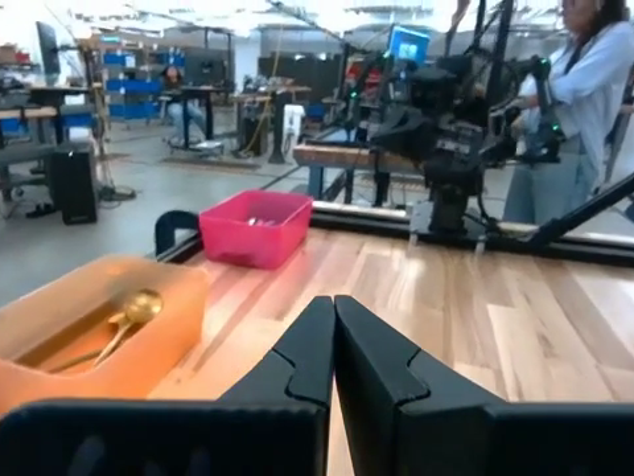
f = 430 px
Operator: Please compare the gold spoon at [123, 321] and the person at [593, 79] and say which is nearer to the camera.
Robot: For the gold spoon at [123, 321] versus the person at [593, 79], closer to the camera is the gold spoon.
Operator: How far from the camera would you say pixel [605, 204] is?
Robot: Pixel [605, 204] has a depth from the camera of 66.6 cm.
Operator: Is pixel [390, 122] set back farther from the camera than pixel [285, 91]?
Robot: nope
Operator: Which lies at the greater depth: pixel [329, 60] or pixel [160, 144]?
Robot: Comparing how far pixel [329, 60] and pixel [160, 144] are from the camera, the farther is pixel [160, 144].
Operator: please estimate depth for pixel [571, 381]
Robot: In this image, the depth of pixel [571, 381] is roughly 40.2 cm.
Operator: For this image, determine the depth of pixel [367, 407].
Robot: The photo places pixel [367, 407] at a depth of 7.4 cm.
Operator: Please give distance of the gold spoon at [123, 321] from the person at [593, 79].
Robot: The segment joining the gold spoon at [123, 321] and the person at [593, 79] has a length of 184.9 cm.
